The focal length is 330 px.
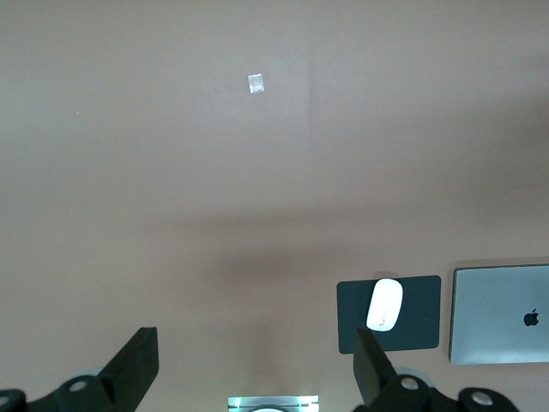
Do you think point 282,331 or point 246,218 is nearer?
point 246,218

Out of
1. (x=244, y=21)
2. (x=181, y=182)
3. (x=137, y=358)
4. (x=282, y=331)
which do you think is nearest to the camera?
(x=137, y=358)

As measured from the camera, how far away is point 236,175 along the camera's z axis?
614 mm

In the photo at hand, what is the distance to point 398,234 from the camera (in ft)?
2.085

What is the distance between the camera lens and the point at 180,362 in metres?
0.699

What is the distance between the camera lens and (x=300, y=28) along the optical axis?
1.832 ft

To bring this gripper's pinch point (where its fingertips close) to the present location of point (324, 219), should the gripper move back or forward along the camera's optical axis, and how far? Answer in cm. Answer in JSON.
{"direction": "forward", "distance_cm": 46.6}

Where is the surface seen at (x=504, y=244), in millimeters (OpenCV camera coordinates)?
(440, 66, 637)

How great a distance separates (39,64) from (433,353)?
0.930m

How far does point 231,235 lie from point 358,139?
29.5 centimetres

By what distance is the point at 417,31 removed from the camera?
1.830 feet

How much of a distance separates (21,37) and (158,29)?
0.235 m

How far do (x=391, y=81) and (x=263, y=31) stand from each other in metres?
0.236

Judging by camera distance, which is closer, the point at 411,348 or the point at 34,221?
the point at 34,221

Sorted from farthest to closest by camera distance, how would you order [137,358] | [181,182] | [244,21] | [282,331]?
[282,331] → [181,182] → [244,21] → [137,358]

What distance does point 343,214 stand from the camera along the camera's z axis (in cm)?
62.8

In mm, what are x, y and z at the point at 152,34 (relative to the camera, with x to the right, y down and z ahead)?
(-213, -298, 562)

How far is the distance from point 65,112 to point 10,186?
0.598 ft

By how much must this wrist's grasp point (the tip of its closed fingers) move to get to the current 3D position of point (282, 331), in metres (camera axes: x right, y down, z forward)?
(0.022, 0.188, 0.517)

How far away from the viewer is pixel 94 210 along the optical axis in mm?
629

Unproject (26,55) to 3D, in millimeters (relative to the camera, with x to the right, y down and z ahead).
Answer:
(-434, -267, 571)

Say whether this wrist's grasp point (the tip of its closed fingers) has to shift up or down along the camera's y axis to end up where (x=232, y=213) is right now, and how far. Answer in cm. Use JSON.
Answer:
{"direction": "up", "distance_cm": 5.6}

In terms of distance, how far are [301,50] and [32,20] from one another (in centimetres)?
45.7

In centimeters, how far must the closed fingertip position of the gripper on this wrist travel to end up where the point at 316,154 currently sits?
47.6

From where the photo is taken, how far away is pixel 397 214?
62.7 centimetres

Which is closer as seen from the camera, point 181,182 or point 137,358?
point 137,358

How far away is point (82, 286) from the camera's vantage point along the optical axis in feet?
2.177
